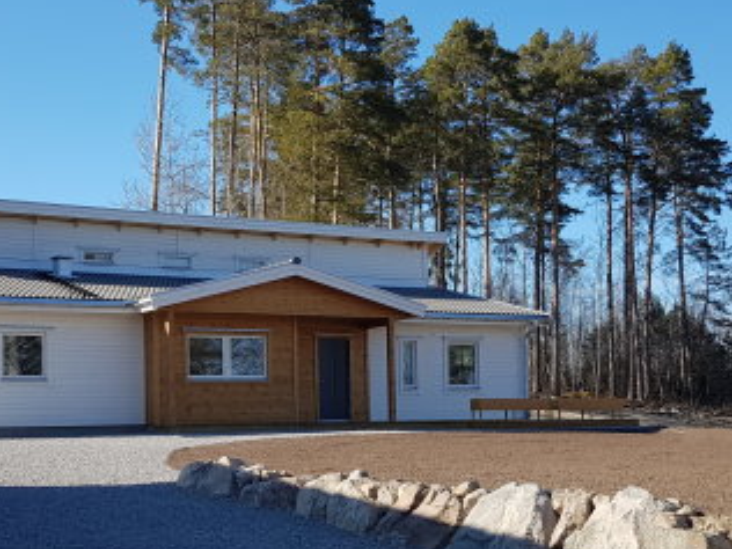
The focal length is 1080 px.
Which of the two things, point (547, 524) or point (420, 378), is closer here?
point (547, 524)

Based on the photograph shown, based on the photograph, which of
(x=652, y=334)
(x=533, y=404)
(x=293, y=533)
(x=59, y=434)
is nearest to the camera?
(x=293, y=533)

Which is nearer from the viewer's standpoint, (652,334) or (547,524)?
(547,524)

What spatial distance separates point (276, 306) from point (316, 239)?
255 inches

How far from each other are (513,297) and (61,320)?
118 feet

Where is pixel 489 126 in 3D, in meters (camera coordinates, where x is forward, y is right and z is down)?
(38.58, 4.25, -5.06)

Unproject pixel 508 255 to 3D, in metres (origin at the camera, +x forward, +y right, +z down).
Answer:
(45.69, 5.87, -0.71)

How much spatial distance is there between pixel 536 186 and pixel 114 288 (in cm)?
2048

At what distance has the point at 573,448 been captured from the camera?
1417 cm

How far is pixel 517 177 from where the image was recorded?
39.4m

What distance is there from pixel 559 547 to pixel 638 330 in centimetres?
3890

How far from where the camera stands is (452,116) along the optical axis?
124ft

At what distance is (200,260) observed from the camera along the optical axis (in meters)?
26.1

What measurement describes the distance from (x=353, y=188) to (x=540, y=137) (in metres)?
7.11

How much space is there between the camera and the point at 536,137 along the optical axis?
39.2 meters

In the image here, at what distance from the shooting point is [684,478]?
30.5 ft

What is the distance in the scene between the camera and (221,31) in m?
35.2

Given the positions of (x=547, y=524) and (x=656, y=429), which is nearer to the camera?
(x=547, y=524)

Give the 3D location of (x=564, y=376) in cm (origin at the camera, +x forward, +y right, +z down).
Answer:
(4859, 879, 458)

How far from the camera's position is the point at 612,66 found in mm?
41600

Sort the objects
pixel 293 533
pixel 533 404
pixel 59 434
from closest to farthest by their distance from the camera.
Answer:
pixel 293 533, pixel 59 434, pixel 533 404

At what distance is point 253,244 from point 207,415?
6.39m

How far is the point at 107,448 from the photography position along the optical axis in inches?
609
